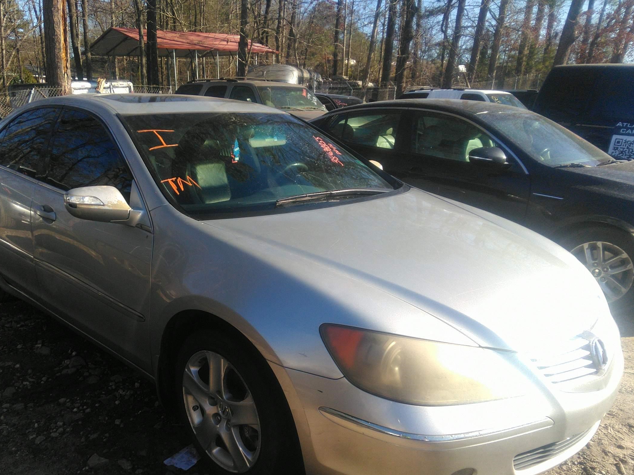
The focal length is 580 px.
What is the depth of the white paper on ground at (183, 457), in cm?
275.8
